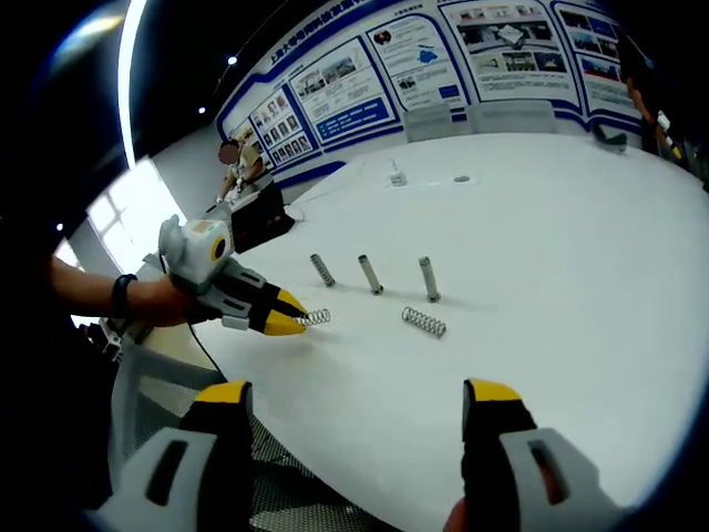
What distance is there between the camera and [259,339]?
1.083 ft

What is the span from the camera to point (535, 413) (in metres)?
0.12

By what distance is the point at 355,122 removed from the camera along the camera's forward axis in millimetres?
2199

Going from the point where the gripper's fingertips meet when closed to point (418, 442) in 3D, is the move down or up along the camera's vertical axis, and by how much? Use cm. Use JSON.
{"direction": "down", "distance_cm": 7.6}

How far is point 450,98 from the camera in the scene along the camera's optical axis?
150.0cm

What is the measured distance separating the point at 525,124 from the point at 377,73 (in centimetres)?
171.5

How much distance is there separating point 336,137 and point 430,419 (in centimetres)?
293.8

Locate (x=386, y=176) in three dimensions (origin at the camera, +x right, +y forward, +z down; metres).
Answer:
(0.089, 0.701, -0.314)

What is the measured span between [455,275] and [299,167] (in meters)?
3.44

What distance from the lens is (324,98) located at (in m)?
2.11

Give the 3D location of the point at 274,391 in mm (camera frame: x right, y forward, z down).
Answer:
(-102, 245, 142)

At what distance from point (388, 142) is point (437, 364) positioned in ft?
8.24

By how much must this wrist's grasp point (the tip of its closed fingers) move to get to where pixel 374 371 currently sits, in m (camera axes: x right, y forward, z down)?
(0.013, 0.096, 0.037)

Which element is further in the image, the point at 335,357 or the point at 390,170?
the point at 390,170

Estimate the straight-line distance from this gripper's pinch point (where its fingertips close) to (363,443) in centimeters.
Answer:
9.6

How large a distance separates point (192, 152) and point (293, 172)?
90.99 inches

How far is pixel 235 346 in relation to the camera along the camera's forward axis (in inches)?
13.41

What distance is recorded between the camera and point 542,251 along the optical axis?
238 mm

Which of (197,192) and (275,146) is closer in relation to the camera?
(275,146)

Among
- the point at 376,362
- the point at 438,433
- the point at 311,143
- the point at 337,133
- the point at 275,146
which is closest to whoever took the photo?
the point at 438,433

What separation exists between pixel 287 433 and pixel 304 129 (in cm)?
323.5

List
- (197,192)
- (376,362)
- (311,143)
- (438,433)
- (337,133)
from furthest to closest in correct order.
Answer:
(197,192), (311,143), (337,133), (376,362), (438,433)

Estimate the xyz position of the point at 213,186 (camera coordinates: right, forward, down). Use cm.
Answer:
(-282.6, 367.4, -170.6)

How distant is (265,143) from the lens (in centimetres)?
310.6

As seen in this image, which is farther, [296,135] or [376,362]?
[296,135]

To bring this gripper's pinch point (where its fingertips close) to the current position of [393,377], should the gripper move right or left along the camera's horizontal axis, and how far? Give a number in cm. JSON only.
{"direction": "right", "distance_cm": 3.0}

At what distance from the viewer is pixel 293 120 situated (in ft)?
8.36
